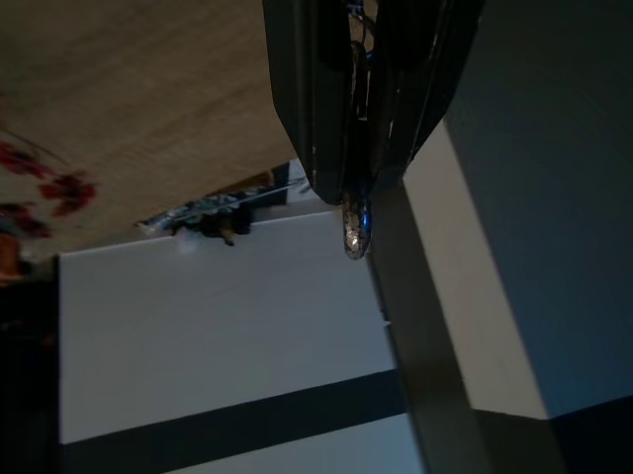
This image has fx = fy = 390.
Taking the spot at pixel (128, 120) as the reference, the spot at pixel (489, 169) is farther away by 4 inches.
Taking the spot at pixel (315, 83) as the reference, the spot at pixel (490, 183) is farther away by 15 inches.
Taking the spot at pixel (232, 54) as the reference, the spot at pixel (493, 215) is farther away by 5 inches.
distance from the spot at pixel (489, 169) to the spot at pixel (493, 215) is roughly 2 inches
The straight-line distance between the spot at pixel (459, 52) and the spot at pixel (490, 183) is 16 inches.
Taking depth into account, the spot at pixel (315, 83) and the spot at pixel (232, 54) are 11 inches apart.
